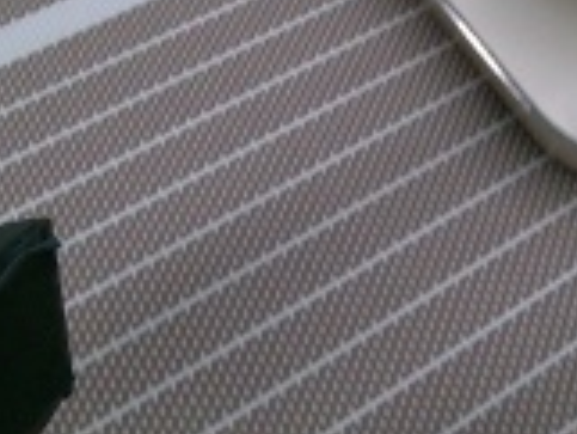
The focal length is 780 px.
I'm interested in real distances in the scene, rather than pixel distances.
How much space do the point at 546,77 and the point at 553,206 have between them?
34 mm

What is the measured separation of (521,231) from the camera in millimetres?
170

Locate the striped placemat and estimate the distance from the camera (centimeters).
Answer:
[241, 191], 17.7 centimeters

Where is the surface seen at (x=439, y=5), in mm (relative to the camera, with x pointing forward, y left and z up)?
(179, -36, 50)

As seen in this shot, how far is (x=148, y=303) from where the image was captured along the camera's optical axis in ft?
0.55

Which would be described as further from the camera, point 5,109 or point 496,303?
point 5,109

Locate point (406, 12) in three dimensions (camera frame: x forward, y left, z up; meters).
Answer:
(0.196, -0.031, 0.052)

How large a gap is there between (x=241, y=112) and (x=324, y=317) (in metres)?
0.05

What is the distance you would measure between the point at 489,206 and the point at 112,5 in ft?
0.35

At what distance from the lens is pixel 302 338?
16.2 cm

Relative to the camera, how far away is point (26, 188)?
18.0cm

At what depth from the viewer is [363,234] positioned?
0.562ft

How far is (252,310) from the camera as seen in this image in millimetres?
165

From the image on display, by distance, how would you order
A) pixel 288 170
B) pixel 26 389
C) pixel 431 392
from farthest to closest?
pixel 288 170
pixel 431 392
pixel 26 389

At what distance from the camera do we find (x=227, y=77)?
19.0cm

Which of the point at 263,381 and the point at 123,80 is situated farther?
the point at 123,80

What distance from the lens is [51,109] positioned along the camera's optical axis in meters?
0.19

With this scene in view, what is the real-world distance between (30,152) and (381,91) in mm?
82
